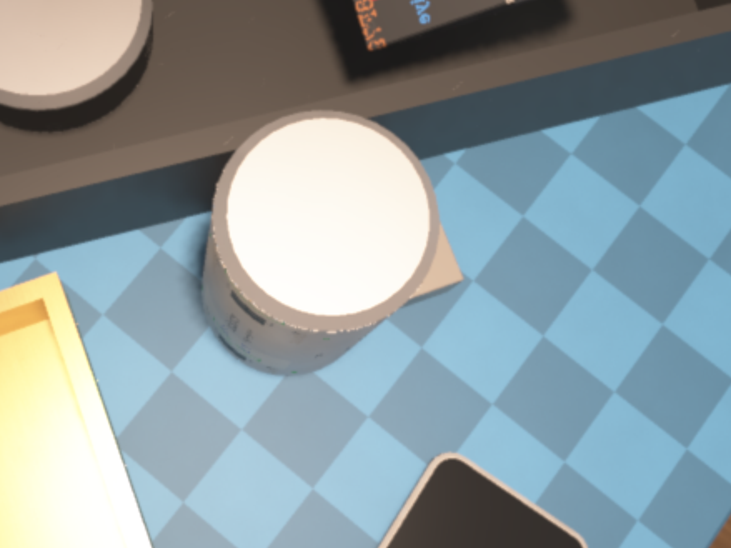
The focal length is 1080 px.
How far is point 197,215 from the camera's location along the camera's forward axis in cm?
42.7

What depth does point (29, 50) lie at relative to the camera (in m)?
0.390

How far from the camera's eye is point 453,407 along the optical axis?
0.430 m

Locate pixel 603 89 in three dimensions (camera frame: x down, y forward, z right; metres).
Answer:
(-0.071, 0.424, 0.090)

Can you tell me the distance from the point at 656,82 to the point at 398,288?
7.28 inches

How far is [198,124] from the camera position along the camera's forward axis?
43.2 centimetres

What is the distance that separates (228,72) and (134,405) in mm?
140

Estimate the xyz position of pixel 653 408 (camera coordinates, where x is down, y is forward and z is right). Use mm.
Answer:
(53, 444, 112)

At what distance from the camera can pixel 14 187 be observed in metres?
0.342

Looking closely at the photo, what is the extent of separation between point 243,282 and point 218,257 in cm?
1.2

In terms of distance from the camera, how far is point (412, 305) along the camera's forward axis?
0.435 meters

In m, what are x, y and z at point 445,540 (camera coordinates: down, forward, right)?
(0.099, 0.410, 0.029)

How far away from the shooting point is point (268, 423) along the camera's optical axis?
1.364 ft

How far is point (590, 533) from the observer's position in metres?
0.429

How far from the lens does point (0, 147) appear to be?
0.416m
